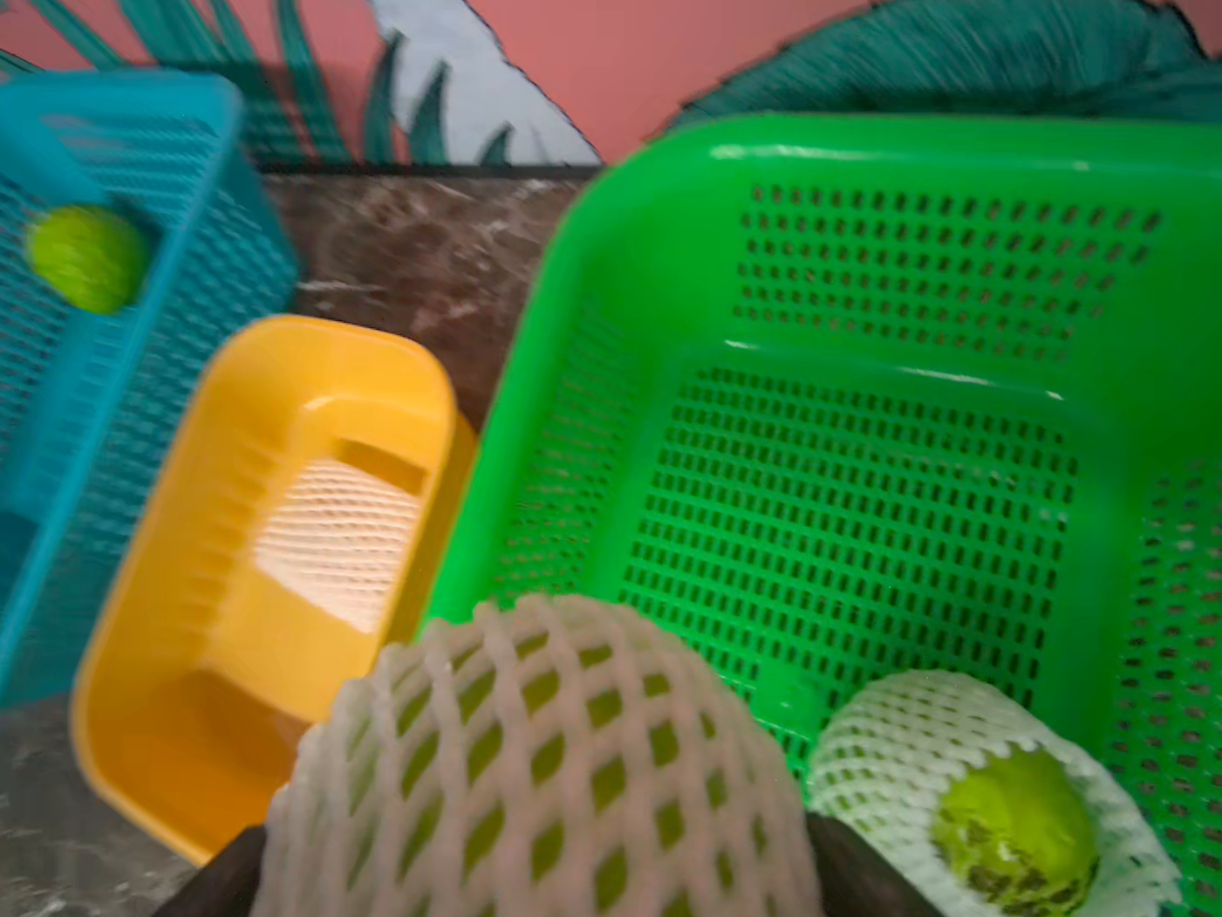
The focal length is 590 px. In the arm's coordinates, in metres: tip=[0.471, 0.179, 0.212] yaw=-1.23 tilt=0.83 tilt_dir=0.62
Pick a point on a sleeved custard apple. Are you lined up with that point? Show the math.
Sleeved custard apple: at (518, 707)
Going straight down, the gripper lands at: (536, 854)
Offset right in the image ≈ 0.007 m (measured parallel to the ground, though from here the point appears left of the landing spot)
Offset up in the image ≈ 0.020 m
Image right, in the arm's axes = (cos(yaw), sin(yaw)) = (cos(-1.23), sin(-1.23)) = (0.334, -0.942)
Image up, in the arm's axes = (-sin(yaw), cos(yaw)) = (0.942, 0.334)
Move = offset right · image right + offset up · image up = 0.007 · (0.334, -0.942) + 0.020 · (0.942, 0.334) = (0.021, 0.000) m
Goal = tip + move = (0.471, 0.179) + (0.021, 0.000) = (0.492, 0.179) m
Distance to move = √(0.021² + 0.000²) = 0.021 m
Lined up (within 0.02 m)? 0.021 ≥ 0.02, so no
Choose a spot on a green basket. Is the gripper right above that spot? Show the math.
Green basket: at (972, 145)
Going straight down, the gripper lands at: (536, 854)
Offset right in the image ≈ 0.124 m
Offset up in the image ≈ 0.189 m
Image right, in the arm's axes = (cos(yaw), sin(yaw)) = (cos(-1.23), sin(-1.23)) = (0.334, -0.942)
Image up, in the arm's axes = (-sin(yaw), cos(yaw)) = (0.942, 0.334)
Move = offset right · image right + offset up · image up = 0.124 · (0.334, -0.942) + 0.189 · (0.942, 0.334) = (0.219, -0.054) m
Goal = tip + move = (0.471, 0.179) + (0.219, -0.054) = (0.690, 0.125) m
Distance to move = √(0.219² + (-0.054)²) = 0.226 m
Lined up (within 0.02 m)? 0.226 ≥ 0.02, so no
